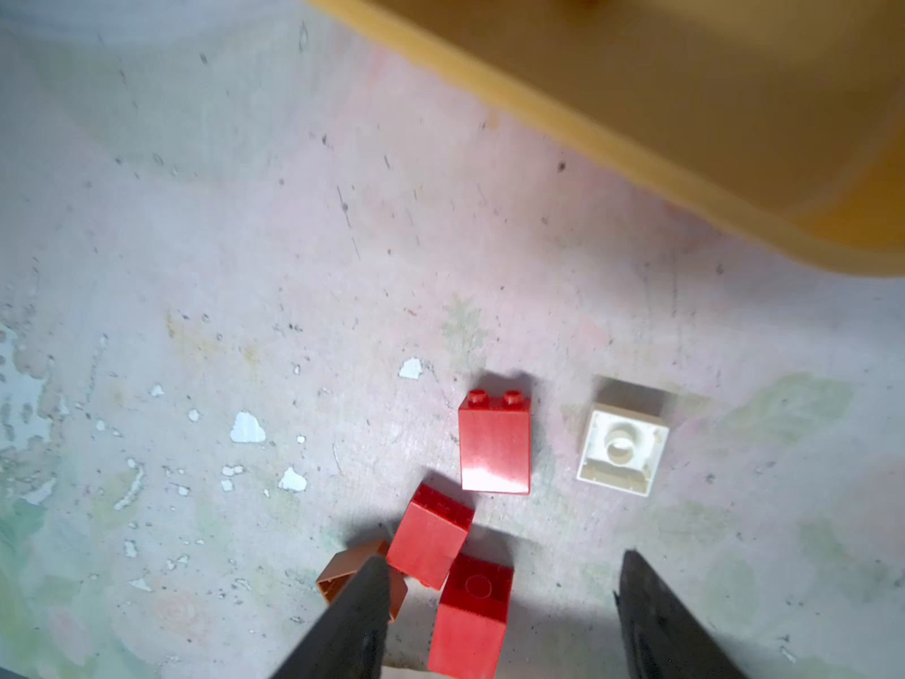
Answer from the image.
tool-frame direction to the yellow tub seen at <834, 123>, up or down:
up
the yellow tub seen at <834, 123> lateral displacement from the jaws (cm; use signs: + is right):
12.5
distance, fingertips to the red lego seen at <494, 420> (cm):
7.7
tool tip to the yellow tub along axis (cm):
9.9
